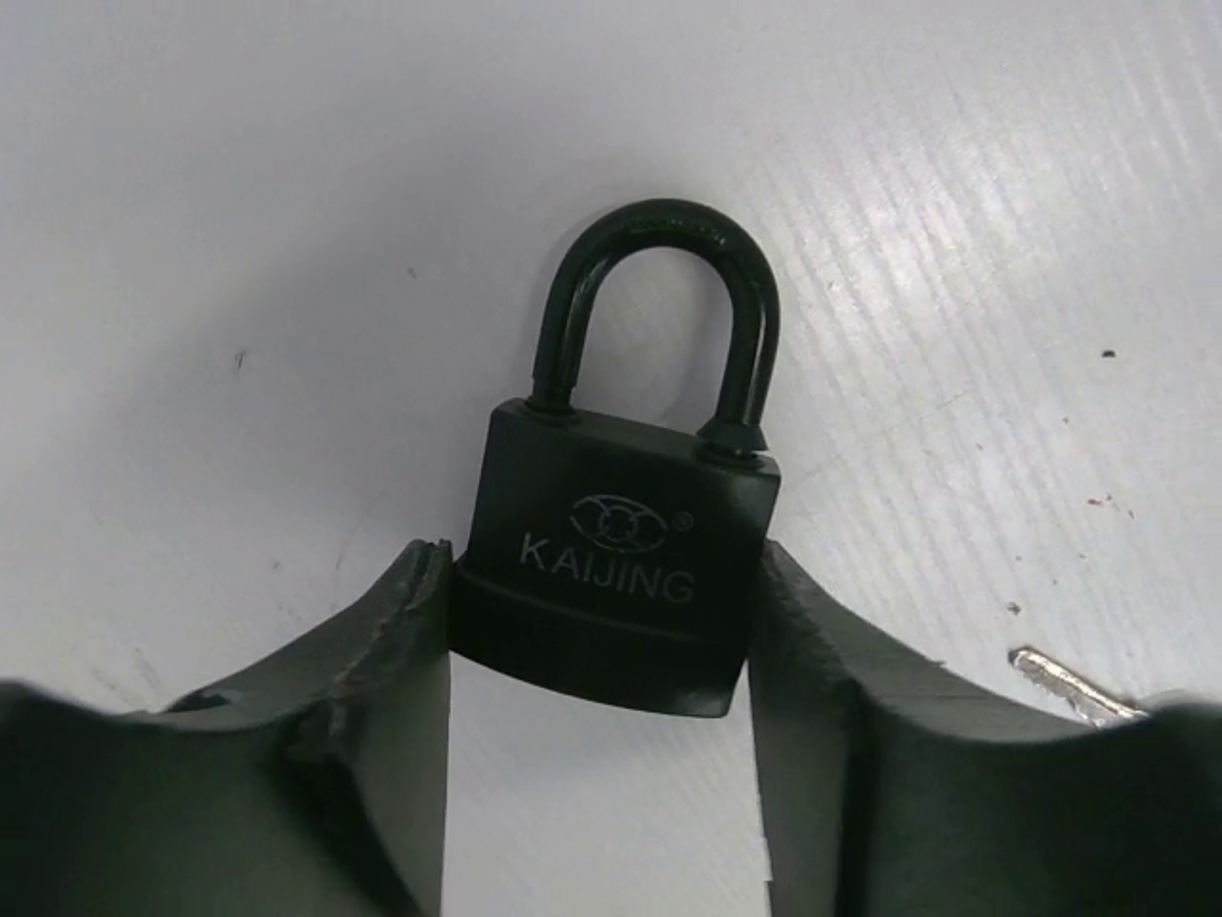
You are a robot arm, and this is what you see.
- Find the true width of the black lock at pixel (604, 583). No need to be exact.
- About 0.05 metres.
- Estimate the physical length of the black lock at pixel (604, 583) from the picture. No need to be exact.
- Around 0.09 metres, longest side.
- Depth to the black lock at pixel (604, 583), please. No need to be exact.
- About 0.13 metres from the camera.
